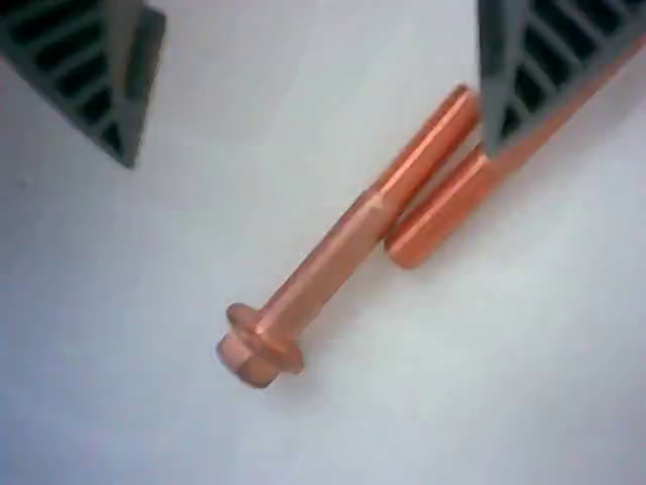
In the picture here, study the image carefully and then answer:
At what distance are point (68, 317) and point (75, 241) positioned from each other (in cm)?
3.4

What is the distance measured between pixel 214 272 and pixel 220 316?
21 mm

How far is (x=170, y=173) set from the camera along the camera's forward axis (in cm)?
21.9

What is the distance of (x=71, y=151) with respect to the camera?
0.21m

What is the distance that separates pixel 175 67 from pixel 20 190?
0.295ft

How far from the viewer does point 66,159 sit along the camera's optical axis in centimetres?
20.9

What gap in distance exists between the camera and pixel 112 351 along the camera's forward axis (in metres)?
0.21

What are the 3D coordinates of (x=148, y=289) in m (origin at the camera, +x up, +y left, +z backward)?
(-0.022, 0.080, -0.212)

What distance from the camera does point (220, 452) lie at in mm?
211

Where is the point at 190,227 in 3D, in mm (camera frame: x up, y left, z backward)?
(7, 63, -218)

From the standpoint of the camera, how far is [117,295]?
20.9cm

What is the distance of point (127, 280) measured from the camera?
210 mm

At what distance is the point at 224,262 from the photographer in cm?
22.0

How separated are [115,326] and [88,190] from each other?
64 millimetres

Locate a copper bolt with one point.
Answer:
[323, 274]
